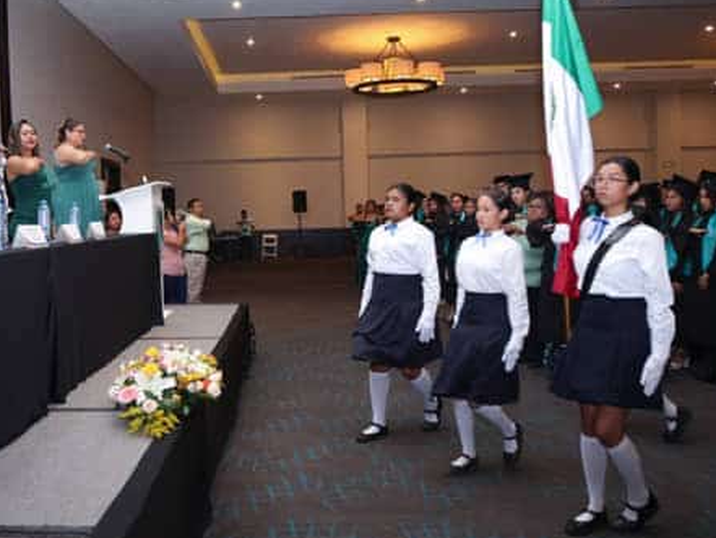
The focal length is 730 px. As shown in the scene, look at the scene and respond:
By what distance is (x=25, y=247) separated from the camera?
3.03 meters

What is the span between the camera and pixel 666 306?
10.0 ft

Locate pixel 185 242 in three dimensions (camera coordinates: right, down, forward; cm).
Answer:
(-218, -33, 900)

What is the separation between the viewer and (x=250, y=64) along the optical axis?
15.8 meters

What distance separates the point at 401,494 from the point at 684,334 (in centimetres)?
399

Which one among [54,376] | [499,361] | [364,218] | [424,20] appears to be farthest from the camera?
[364,218]

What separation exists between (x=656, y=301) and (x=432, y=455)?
168 centimetres

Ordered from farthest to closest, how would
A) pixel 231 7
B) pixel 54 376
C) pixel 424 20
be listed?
pixel 424 20 > pixel 231 7 > pixel 54 376

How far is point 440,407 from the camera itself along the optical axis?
5.02m

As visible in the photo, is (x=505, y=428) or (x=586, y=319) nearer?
(x=586, y=319)

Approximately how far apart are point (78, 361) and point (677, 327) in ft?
17.6

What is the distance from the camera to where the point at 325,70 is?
17.1m

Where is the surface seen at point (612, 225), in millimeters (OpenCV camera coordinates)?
(1049, -181, 3213)

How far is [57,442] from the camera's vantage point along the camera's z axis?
99.5 inches

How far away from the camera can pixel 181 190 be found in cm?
1949

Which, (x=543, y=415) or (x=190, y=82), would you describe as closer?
(x=543, y=415)

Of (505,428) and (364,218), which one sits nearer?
(505,428)

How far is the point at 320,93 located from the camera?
62.8 ft

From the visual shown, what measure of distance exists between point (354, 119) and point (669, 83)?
7.64 m

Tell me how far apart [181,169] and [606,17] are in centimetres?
1125

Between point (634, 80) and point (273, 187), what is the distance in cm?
917

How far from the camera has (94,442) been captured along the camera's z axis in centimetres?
252

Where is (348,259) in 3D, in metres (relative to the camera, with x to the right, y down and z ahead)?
(-0.33, -0.26, 20.40)
